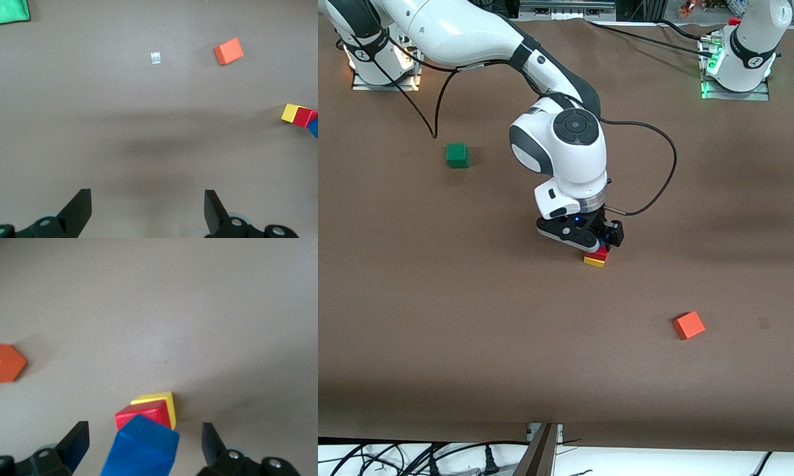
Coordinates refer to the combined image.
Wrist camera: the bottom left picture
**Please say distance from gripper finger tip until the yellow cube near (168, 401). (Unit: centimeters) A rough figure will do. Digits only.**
9

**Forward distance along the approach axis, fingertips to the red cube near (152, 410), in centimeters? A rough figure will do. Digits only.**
4

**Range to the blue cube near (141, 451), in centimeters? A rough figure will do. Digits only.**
14

